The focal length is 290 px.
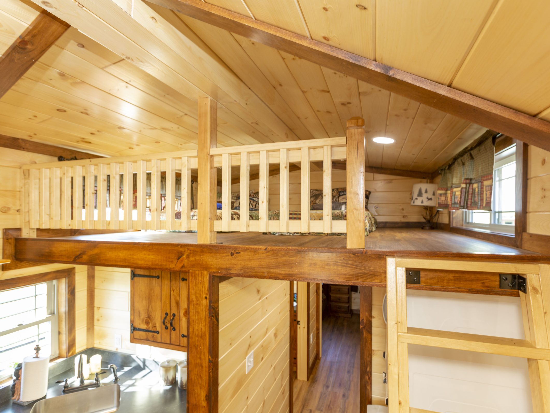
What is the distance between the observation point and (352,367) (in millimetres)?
4712

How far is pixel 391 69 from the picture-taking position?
0.93m

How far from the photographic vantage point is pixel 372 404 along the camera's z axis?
102 inches

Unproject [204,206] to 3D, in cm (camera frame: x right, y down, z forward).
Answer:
(-40, 0, 163)

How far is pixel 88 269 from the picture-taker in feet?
10.5

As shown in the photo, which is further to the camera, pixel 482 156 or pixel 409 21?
pixel 482 156

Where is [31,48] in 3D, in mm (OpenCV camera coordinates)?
(-1154, -747, 1351)

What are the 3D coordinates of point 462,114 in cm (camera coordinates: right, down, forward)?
(62, -31, 96)

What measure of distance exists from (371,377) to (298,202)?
2672 mm

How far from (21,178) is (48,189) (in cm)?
32

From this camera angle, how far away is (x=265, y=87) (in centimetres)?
194

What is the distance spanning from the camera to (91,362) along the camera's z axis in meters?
2.78

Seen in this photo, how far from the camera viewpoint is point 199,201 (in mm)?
1639

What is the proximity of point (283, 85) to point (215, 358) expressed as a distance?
172cm

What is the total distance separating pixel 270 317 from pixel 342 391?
7.15 feet

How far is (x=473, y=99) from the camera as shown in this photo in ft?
2.84

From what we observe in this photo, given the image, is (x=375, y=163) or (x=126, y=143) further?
(x=375, y=163)

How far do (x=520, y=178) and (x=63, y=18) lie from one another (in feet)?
7.21

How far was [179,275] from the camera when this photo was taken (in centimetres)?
223

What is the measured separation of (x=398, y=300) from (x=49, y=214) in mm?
2520

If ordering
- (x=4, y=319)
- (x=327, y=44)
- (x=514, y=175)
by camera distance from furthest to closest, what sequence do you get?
(x=4, y=319)
(x=514, y=175)
(x=327, y=44)

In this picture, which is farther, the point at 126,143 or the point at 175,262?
the point at 126,143

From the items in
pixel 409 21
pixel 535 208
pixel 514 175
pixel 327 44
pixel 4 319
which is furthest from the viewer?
pixel 4 319
